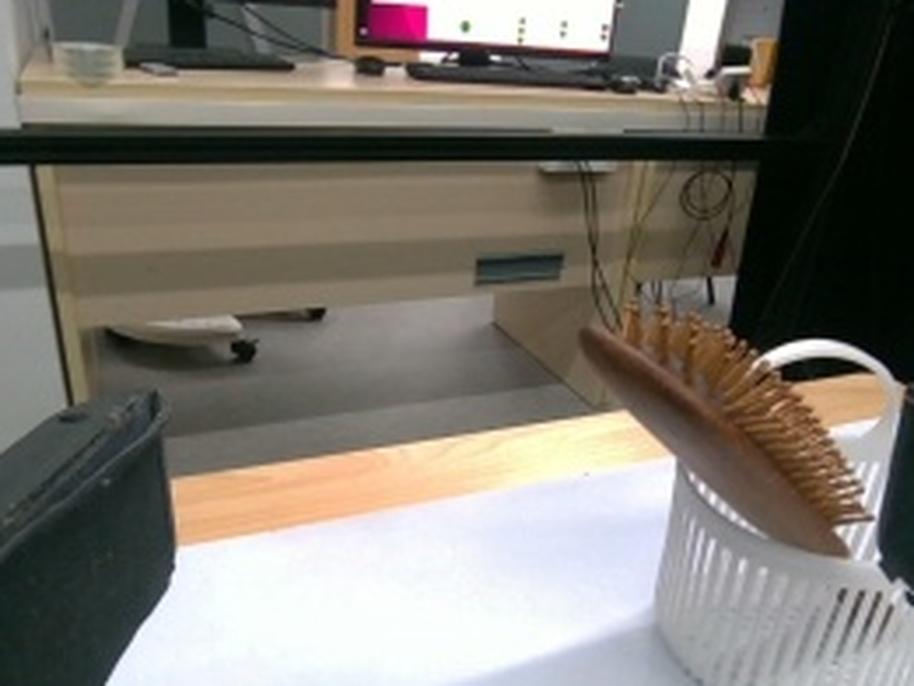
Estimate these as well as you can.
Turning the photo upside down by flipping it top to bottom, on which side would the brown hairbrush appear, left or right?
right
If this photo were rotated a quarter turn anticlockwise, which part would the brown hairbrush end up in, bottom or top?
top
